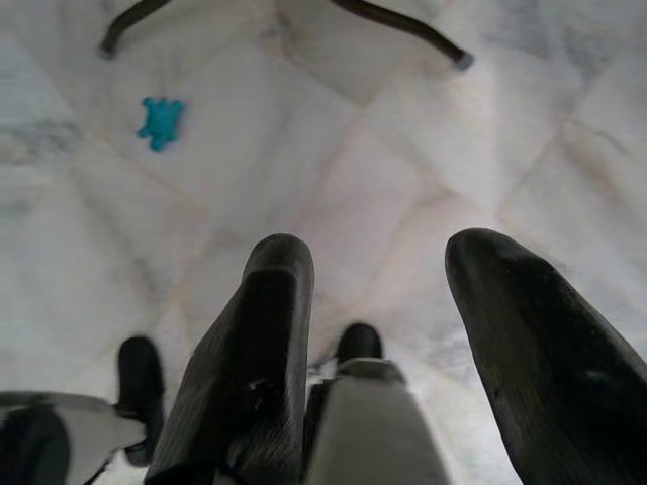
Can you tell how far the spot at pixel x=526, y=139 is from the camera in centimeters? Around 65.8 centimetres
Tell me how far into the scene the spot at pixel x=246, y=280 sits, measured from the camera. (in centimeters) Around 8.3 centimetres
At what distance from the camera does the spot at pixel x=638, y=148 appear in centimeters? Around 64.7 centimetres
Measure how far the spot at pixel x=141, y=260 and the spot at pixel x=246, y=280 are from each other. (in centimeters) Around 66.3 centimetres
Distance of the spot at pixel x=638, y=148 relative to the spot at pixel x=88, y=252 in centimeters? Around 91.7 centimetres
